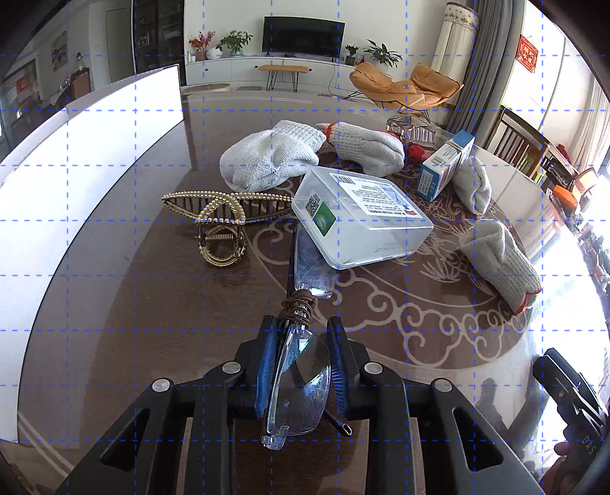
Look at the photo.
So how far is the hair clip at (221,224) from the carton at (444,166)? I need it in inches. 8.5 inches
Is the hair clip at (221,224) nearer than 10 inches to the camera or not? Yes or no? yes
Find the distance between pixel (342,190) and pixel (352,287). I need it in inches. 2.5 inches
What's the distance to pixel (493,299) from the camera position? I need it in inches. 6.1 inches
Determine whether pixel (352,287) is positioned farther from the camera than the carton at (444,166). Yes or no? no
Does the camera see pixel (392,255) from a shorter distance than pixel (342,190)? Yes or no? no
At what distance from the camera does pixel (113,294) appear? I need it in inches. 4.9 inches
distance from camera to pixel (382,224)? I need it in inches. 4.5 inches
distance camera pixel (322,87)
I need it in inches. 79.5 inches
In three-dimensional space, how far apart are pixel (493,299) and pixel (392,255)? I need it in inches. 4.8 inches
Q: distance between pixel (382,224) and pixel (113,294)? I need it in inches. 7.0 inches
